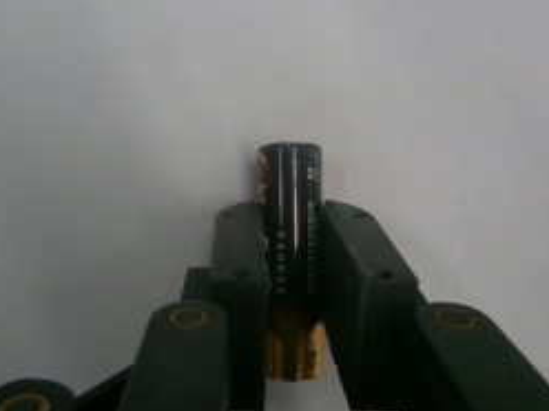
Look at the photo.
Report the depth value at the point at (16, 23). Measure in cm. Reply in plain English.
=> The depth is 11.4 cm.
Out of the point at (21, 32) and the point at (255, 348), which one is the farther away? Reply in plain English.
=> Probably the point at (21, 32).
Find the distance between the point at (21, 32) and the point at (255, 348). Measure in cm. Reply in plain English.
=> That's roughly 9.6 cm.
distance camera the point at (357, 317)
Measure in cm. Reply in plain English.
=> Roughly 7.5 cm from the viewpoint.
Estimate the distance from the camera to the point at (284, 40). Measure in cm. Reply in plain English.
=> The depth is 11.8 cm.
The point at (330, 230) is it farther from camera than the point at (434, 255)? True or false?
=> false
How far are the point at (284, 40) and the point at (434, 255) from each other? Measure in cm. Reply in plain English.
=> Just about 6.2 cm.
